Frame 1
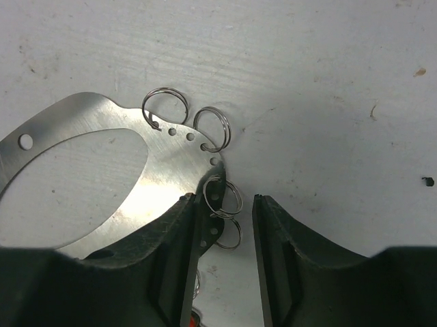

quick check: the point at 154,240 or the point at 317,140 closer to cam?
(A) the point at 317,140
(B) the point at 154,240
B
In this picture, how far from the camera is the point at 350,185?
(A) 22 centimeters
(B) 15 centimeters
B
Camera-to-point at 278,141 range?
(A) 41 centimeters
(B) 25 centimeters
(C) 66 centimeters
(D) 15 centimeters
D
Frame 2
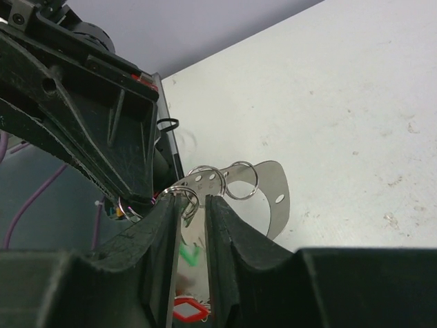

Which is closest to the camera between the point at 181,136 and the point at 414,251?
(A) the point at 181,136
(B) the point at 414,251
B
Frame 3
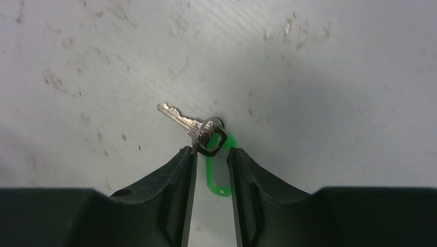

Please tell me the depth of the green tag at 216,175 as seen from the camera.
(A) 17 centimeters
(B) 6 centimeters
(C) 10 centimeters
A
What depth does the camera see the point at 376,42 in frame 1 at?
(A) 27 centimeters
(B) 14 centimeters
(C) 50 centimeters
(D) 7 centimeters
B
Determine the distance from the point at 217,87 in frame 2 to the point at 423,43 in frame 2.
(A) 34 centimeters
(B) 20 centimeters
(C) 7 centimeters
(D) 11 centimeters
A
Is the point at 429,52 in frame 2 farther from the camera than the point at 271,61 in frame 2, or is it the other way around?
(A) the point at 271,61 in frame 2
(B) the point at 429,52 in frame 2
A
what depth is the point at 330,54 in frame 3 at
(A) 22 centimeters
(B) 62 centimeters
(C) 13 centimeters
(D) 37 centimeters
C
